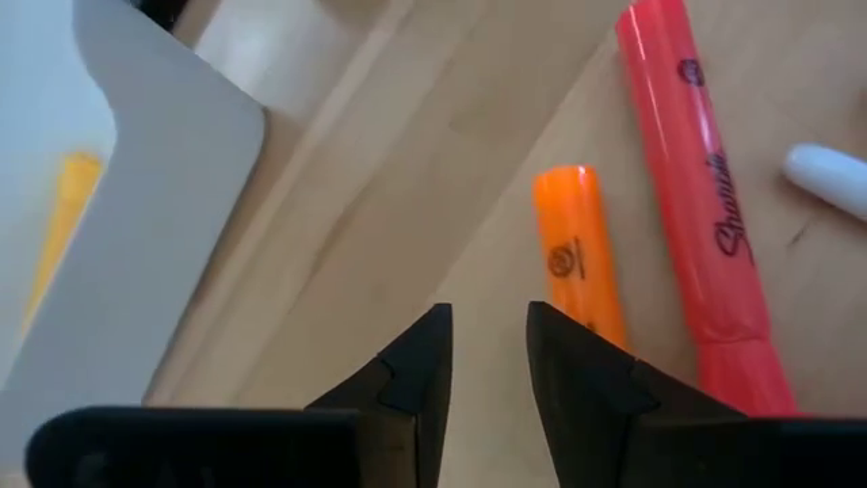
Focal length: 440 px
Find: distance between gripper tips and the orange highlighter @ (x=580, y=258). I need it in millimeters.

The orange highlighter @ (x=580, y=258) is 33 millimeters away.

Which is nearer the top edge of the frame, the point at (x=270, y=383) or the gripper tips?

The gripper tips are nearer the top of the frame than the point at (x=270, y=383).

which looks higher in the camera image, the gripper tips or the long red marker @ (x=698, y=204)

The long red marker @ (x=698, y=204) is higher in the camera image.

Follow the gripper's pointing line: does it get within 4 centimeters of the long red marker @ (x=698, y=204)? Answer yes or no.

no

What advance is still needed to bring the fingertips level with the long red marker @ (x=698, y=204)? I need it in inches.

0.3 inches ahead.

